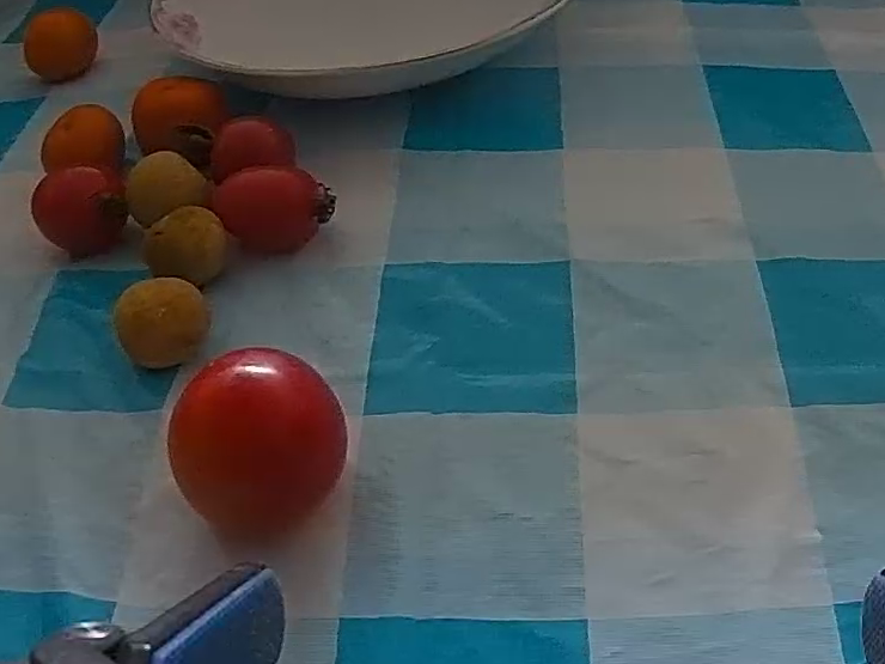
- Would the small red tomato @ (270, 208) go between two walls 1.8 centimeters apart? Format: JSON
- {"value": false}
- Depth of the orange fruit @ (59, 42) from the viewer (centimetres)? Format: JSON
- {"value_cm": 31.5}
